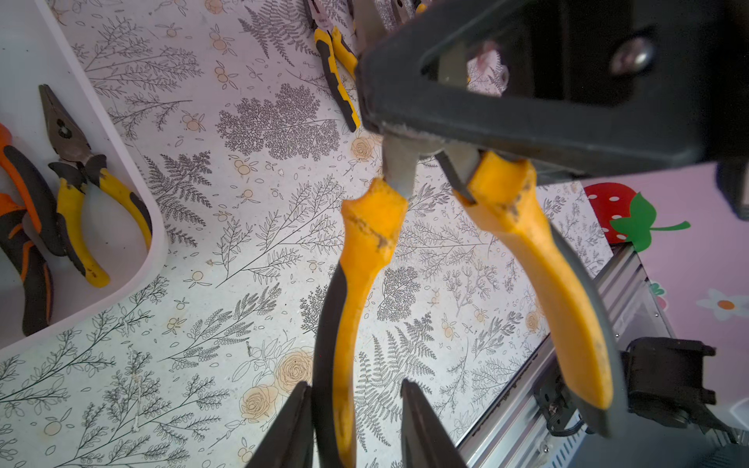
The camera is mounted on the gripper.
Q: Up or down, in the image from the gripper's camera, to point the fingers at the pliers at 373,243?
A: up
